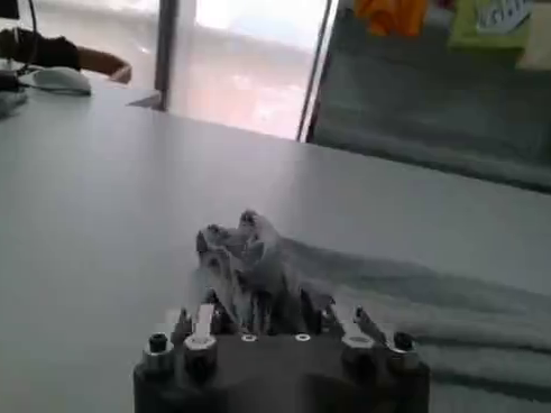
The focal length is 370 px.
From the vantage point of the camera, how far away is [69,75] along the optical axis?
64.7 centimetres

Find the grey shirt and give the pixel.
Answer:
[426, 320]

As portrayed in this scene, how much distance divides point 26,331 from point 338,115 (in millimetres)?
1267

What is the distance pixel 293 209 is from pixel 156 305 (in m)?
0.196

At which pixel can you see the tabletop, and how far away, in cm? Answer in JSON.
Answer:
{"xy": [54, 212], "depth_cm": 27.3}

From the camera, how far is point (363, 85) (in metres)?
1.451

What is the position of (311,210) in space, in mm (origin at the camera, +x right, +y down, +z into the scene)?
(36, 4, 382)

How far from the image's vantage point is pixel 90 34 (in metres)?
1.675

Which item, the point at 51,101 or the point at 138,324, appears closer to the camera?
the point at 138,324

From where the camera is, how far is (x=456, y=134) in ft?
4.736

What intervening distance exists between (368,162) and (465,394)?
1.453 ft

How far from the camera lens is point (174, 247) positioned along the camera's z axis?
26.5cm

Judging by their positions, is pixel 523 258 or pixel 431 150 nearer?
pixel 523 258

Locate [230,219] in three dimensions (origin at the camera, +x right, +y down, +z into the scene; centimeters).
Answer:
(-4.0, 1.1, 32.5)

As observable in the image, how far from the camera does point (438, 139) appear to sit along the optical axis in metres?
1.272

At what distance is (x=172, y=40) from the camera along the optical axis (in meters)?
1.646

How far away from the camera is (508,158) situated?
1219 mm

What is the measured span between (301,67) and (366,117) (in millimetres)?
430

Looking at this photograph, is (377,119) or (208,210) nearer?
(208,210)
